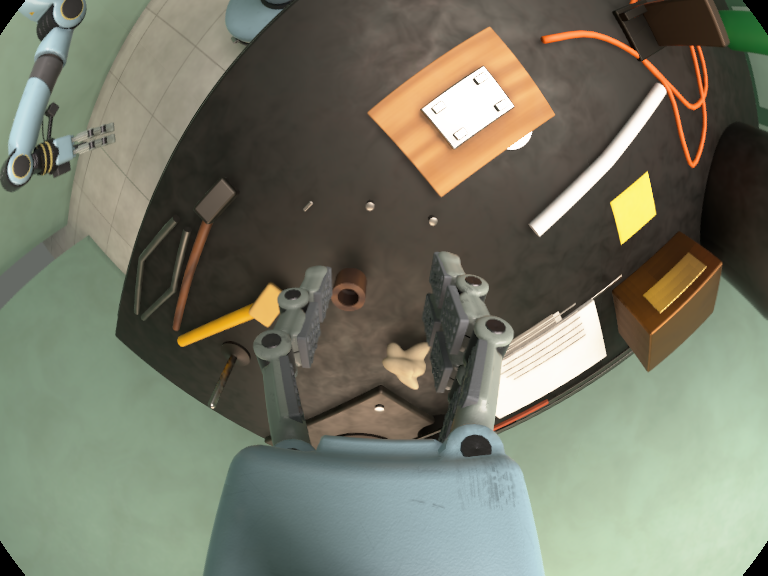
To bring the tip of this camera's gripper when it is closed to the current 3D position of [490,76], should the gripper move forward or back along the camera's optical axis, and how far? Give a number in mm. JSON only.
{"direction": "forward", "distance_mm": 193}

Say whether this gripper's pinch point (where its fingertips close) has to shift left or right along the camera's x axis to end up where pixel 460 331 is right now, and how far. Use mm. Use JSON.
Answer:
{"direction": "right", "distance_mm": 30}

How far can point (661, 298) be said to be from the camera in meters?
0.463

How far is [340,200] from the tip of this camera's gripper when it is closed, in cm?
40.1

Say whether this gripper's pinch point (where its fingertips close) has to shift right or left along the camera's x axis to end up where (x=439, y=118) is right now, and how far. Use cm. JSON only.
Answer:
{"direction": "right", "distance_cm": 9.3}

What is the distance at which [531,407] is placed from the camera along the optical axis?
89.5 cm

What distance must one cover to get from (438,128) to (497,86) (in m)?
0.132

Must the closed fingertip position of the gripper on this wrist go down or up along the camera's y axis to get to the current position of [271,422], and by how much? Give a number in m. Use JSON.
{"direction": "down", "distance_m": 0.040}

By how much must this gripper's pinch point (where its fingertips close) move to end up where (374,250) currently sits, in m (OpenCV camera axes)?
(-0.017, -0.078, 0.415)

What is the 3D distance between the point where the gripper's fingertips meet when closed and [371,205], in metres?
0.376

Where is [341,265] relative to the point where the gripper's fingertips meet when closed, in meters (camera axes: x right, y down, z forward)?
(-0.088, -0.050, 0.434)

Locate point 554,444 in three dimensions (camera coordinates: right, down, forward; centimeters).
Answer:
(101.1, 92.8, 124.2)

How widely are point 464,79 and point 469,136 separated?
0.331 ft

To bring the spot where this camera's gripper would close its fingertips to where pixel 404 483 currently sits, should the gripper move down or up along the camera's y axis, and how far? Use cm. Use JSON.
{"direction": "down", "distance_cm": 3.6}

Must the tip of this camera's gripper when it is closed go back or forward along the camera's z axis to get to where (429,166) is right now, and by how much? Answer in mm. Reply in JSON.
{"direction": "forward", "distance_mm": 298}

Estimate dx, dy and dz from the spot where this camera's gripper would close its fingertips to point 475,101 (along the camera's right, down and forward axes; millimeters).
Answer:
(152, -307, 220)

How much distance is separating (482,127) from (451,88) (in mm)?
83

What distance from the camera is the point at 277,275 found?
23.35 inches

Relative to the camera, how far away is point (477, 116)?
1.242 feet

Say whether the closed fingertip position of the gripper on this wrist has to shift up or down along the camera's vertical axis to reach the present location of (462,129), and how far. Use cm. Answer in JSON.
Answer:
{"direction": "up", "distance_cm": 25.6}
